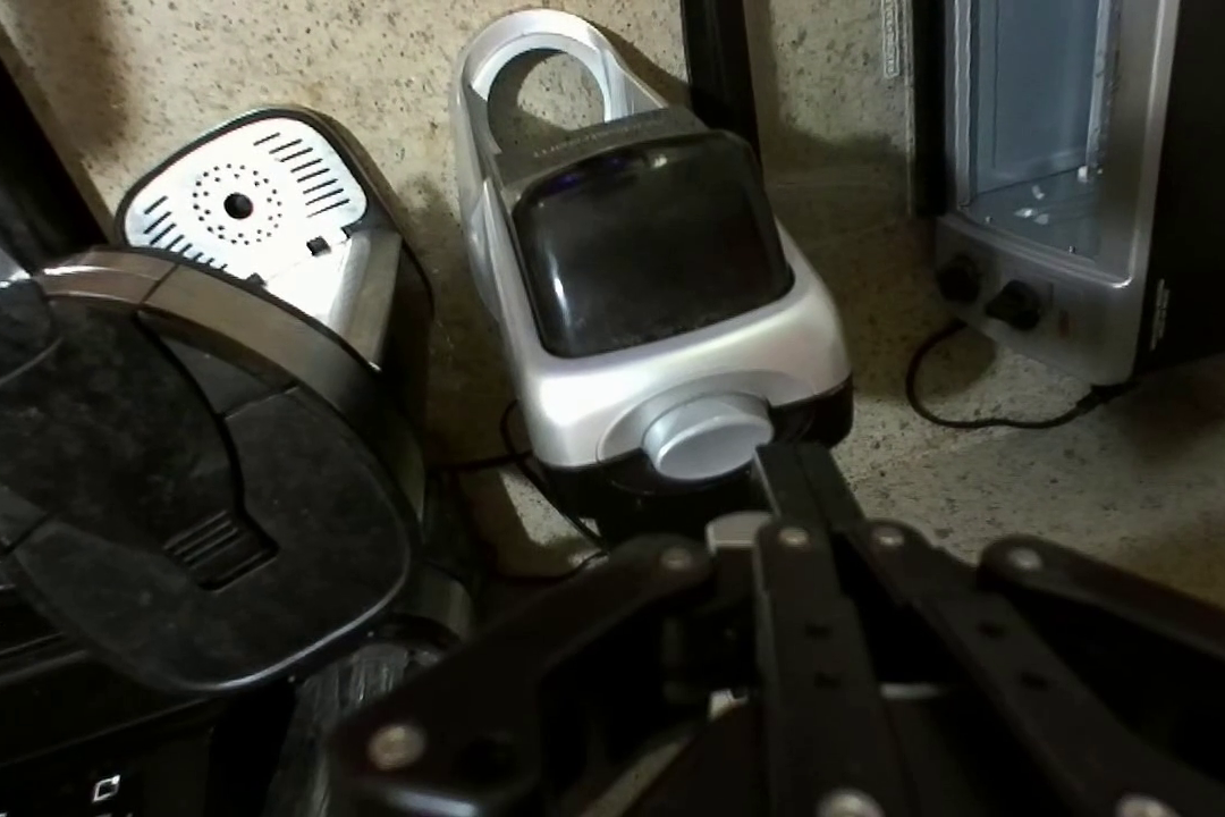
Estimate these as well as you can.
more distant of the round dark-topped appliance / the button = the round dark-topped appliance
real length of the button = 4.0 centimeters
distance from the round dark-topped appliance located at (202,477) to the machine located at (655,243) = 21.4 centimeters
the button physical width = 2.5 centimeters
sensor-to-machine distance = 25.3 centimeters
